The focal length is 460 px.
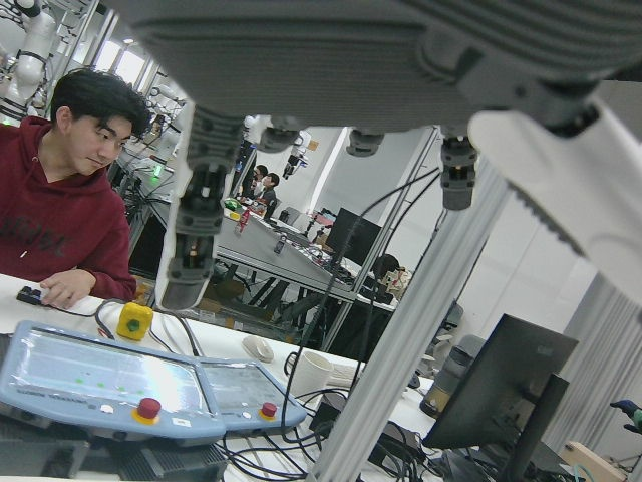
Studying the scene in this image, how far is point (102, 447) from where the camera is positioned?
1.934 ft

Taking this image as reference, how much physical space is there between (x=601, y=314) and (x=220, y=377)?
1844 millimetres

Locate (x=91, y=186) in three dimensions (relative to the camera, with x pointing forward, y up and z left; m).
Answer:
(1.215, 0.138, 0.605)

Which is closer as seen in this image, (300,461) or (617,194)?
(617,194)

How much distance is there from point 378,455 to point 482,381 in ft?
0.872

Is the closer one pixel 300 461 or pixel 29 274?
pixel 300 461

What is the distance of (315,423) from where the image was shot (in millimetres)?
981

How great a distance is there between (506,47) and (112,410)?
648mm

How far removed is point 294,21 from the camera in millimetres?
77

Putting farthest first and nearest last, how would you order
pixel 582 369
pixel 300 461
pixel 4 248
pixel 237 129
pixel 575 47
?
pixel 582 369 > pixel 4 248 > pixel 300 461 > pixel 237 129 > pixel 575 47

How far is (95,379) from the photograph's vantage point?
64.3 cm

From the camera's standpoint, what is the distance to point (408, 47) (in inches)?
3.14

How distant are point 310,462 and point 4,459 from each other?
52.5 cm

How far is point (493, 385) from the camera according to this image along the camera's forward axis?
976mm

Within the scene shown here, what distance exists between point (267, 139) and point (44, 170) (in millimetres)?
1186

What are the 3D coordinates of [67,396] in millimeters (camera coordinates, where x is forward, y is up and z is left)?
(578, -196, 318)

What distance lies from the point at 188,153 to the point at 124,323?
961 millimetres

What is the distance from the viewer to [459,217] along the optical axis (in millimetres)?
564

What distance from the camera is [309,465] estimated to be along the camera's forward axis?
87.1 cm

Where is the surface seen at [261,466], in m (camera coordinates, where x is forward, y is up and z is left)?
(0.779, -0.382, 0.103)

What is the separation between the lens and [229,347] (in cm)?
119.9

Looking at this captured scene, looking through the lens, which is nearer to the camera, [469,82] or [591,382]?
[469,82]

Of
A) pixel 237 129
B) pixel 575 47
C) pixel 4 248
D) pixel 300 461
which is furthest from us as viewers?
pixel 4 248
